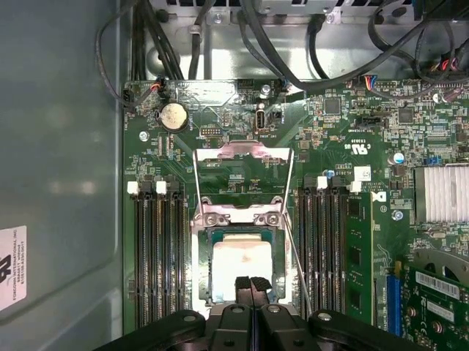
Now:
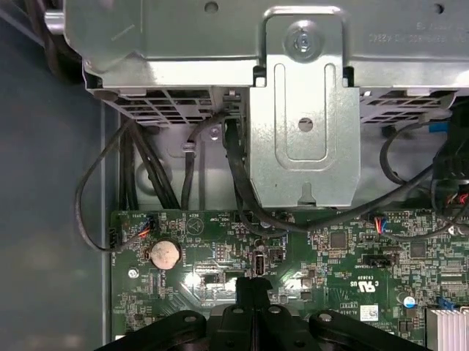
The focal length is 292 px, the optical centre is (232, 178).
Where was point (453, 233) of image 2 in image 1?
[437, 101]
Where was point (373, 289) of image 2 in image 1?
[365, 152]
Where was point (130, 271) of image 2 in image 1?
[141, 134]
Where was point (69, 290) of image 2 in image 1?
[89, 113]
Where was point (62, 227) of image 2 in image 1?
[85, 51]
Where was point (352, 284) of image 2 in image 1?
[346, 146]
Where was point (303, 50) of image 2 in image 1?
out of view
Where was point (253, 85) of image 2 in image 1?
out of view
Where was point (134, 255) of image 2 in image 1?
[145, 120]
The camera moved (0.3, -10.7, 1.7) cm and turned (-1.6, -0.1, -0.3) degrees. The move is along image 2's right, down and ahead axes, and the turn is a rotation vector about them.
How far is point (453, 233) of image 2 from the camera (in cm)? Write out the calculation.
Match in image 1: (437, 101)
Lens distortion: small
With the camera's turn undone = (437, 101) rotated by (1.6, 0.1, 0.3) degrees = (440, 93)
Parallax in y = 93 - 233 = -140 px
Pixels from centre = 93 - 178 = -85 px
Depth = (focal length * move down - pixels from centre * move ahead) / parallax = (292 * (-10.7) - (-85) * 1.7) / (-140) = (-3124.4 - (-144.5)) / (-140) = -2979.9 / (-140) = 21.3 cm
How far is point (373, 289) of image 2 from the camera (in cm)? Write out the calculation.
Match in image 1: (365, 152)
Lens distortion: small
With the camera's turn undone = (365, 152) rotated by (1.6, 0.1, 0.3) degrees = (366, 144)
Parallax in y = 144 - 289 = -145 px
Pixels from centre = 144 - 178 = -34 px
Depth = (focal length * move down - pixels from centre * move ahead) / parallax = (292 * (-10.7) - (-34) * 1.7) / (-145) = (-3124.4 - (-57.8)) / (-145) = -3066.6 / (-145) = 21.1 cm
